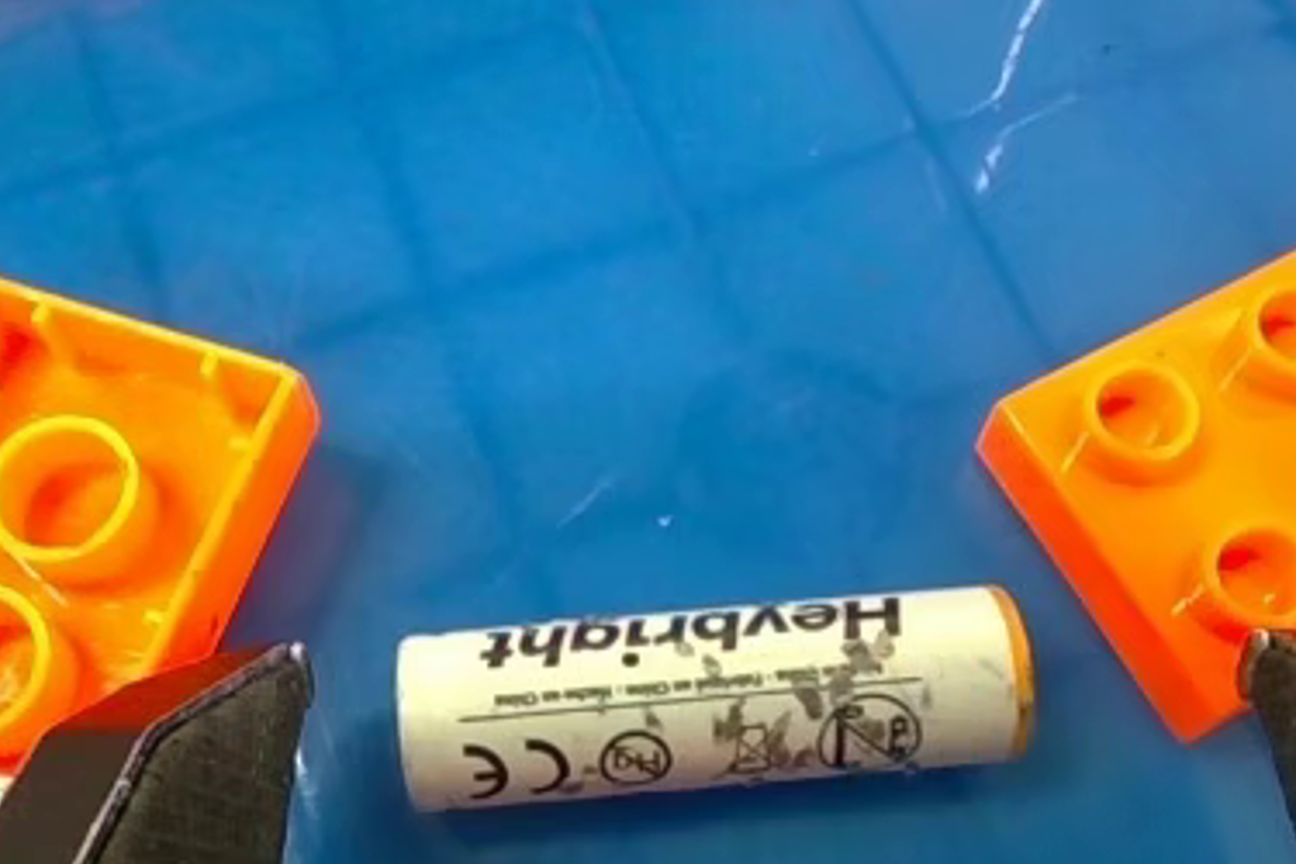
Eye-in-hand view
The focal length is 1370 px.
**How wide does the battery measure in millimeters?**
14 mm

**Before I go further, how long is the battery?
a: 24 mm b: 49 mm**
b: 49 mm

**what depth is the battery at
a: 63 mm b: 105 mm**
b: 105 mm

